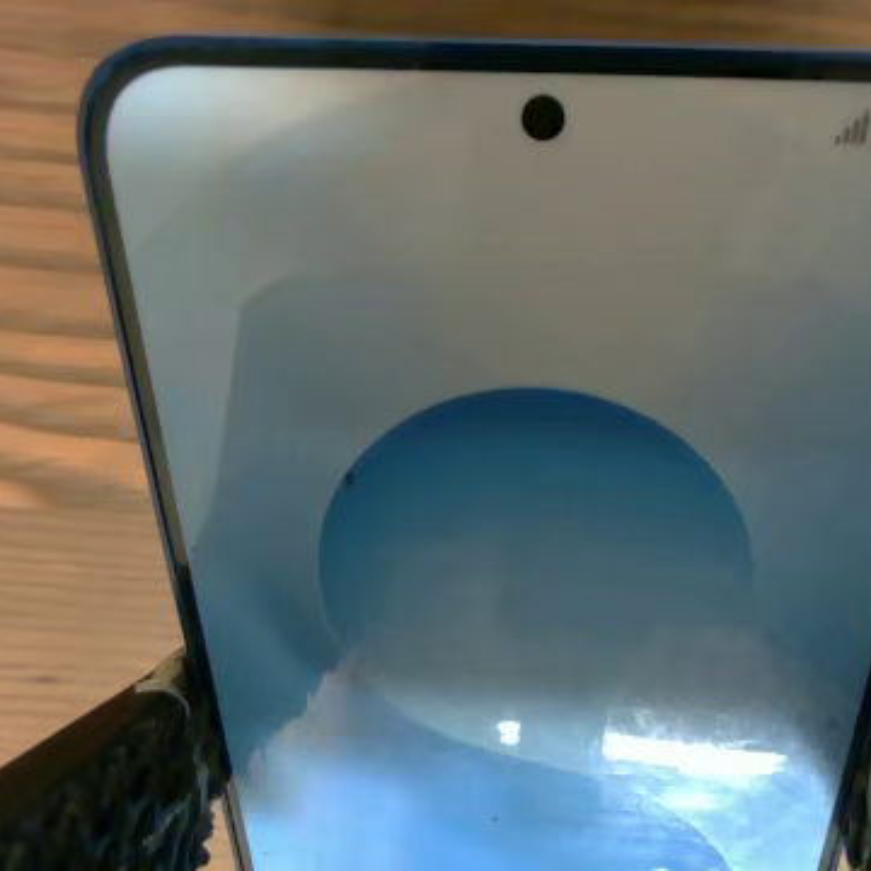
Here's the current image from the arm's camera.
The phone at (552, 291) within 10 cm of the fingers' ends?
Yes.
